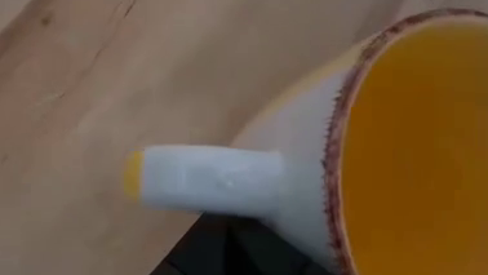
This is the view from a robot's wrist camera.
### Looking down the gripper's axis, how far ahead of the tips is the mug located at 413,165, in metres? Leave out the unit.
0.021

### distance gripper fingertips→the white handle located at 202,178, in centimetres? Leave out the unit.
2.3

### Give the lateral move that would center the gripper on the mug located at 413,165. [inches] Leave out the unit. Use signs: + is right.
2.3

